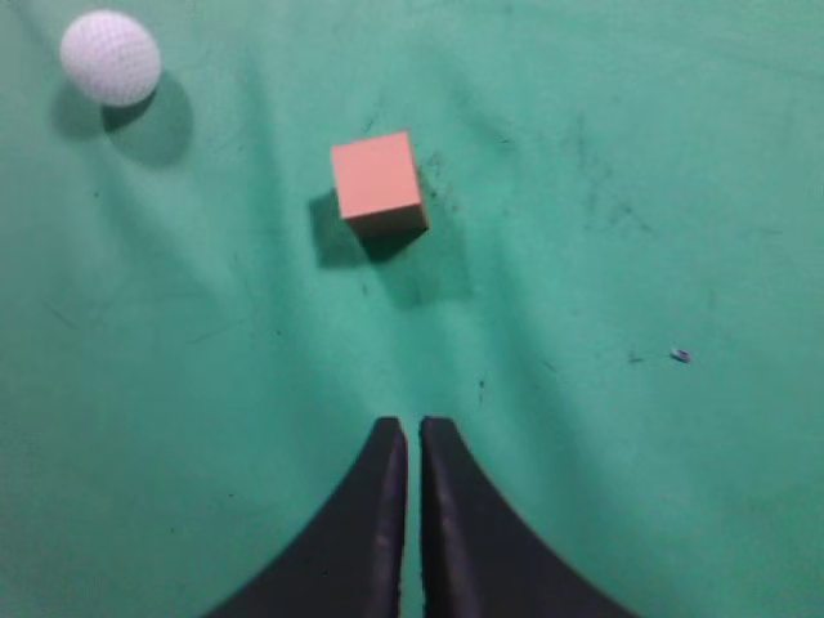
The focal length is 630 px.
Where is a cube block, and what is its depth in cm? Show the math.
Location: (376, 173)
Edges: (369, 140), (387, 233)
Size in the image = sqrt((387 - 369)^2 + (233 - 140)^2) = 95 px
Physical size ≈ 3.8 cm
Distance from the camera = focal length * physical size / size in the image = 630 * 3.8 / 95 = 25.2 cm
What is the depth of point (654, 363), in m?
0.240
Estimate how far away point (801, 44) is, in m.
0.258
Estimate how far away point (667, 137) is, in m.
0.257
